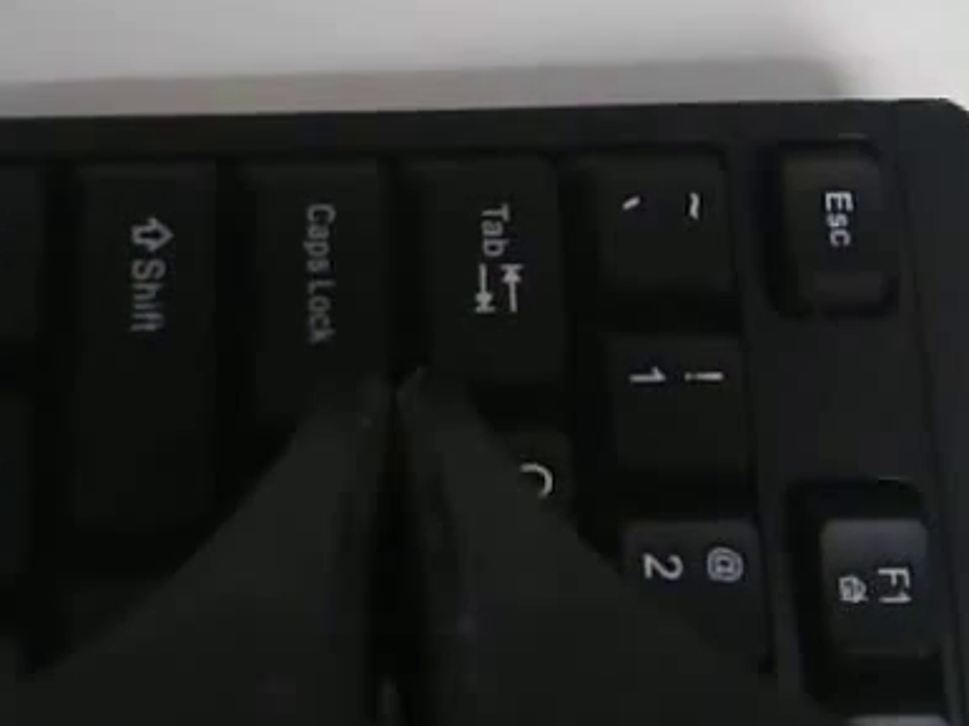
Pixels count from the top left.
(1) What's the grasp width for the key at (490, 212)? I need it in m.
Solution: 0.015 meters
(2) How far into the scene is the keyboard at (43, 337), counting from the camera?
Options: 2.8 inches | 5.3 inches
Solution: 5.3 inches
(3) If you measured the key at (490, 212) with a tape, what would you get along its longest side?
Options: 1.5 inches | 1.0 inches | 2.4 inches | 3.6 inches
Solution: 1.0 inches
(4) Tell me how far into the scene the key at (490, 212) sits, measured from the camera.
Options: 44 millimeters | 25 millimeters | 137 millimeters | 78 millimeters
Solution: 137 millimeters
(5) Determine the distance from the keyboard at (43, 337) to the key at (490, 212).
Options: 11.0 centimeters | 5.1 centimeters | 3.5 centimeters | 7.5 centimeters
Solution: 5.1 centimeters
